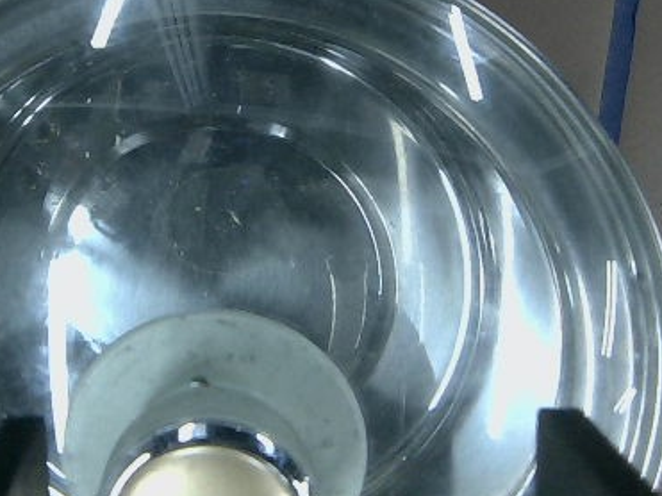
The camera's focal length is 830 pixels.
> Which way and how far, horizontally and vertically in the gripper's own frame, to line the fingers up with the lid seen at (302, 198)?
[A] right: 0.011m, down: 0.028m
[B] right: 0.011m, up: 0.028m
B
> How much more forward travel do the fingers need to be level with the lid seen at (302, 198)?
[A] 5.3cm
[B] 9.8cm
B
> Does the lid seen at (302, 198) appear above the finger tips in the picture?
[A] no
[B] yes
B
